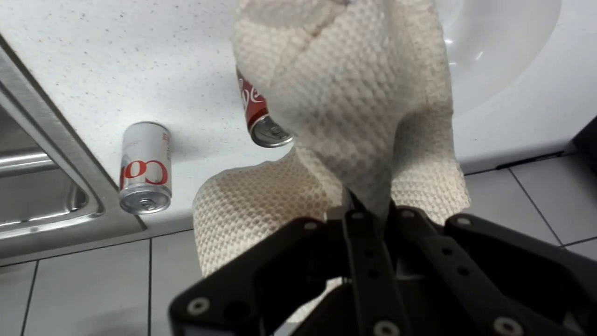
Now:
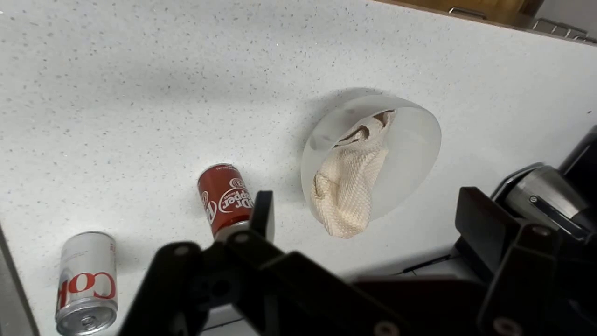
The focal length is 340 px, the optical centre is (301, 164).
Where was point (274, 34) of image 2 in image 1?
out of view
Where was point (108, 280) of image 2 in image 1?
[160, 168]
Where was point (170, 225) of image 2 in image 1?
[218, 115]
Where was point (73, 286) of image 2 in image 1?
[128, 172]
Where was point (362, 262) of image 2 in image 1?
hidden
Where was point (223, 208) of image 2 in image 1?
[254, 97]
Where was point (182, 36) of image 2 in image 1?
out of view
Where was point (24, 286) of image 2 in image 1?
[106, 169]
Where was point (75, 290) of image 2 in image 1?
[130, 175]
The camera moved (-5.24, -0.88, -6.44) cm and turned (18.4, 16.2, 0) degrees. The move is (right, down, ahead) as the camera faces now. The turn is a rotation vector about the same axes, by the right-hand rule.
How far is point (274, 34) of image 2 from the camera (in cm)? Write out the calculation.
Same point in image 1: out of view, so can't triangulate
Depth ~ 36.4 cm
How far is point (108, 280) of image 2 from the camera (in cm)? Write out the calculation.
Same point in image 1: (160, 168)
Lens distortion: small
With the camera's turn undone = (160, 168) rotated by (-18.4, -16.2, 0) degrees = (13, 294)
Disparity in x = 13 - 108 = -95 px
Pixels from centre = 13 - 301 = -288 px
Depth = (focal length * move right - pixels from centre * move ahead) / disparity = (340 * (-5.24) - (-288) * (-6.44)) / (-95) = (-1781.6 - 1854.72) / (-95) = -3636.32 / (-95) = 38.3 cm
